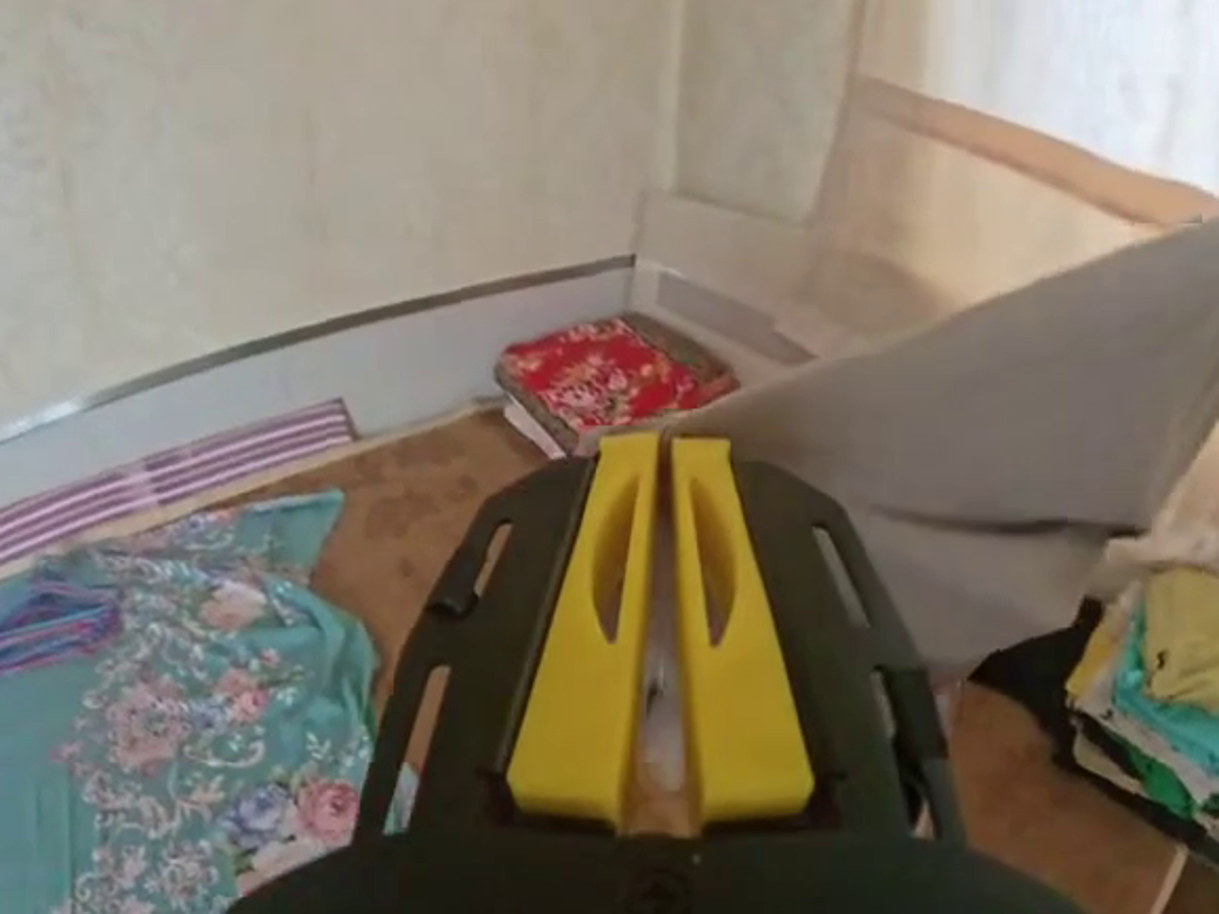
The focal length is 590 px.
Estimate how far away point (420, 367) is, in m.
1.777
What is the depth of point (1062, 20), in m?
0.846
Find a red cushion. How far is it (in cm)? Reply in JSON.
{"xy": [611, 373], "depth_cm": 177.5}
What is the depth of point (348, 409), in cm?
168.1
